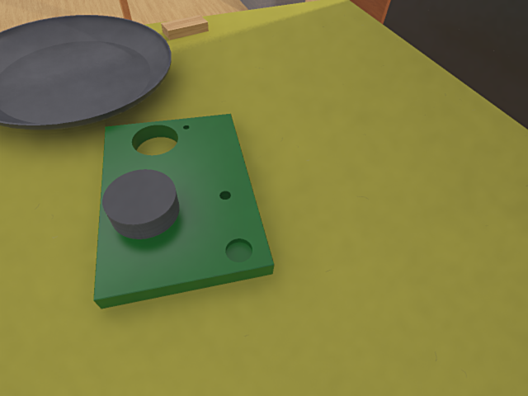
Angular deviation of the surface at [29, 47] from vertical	65°
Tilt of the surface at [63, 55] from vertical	90°
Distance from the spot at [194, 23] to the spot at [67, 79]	18.7 cm
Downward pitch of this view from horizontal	52°
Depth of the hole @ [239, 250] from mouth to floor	0.5 cm
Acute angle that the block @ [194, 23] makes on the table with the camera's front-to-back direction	53°
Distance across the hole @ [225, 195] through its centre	0.9 cm
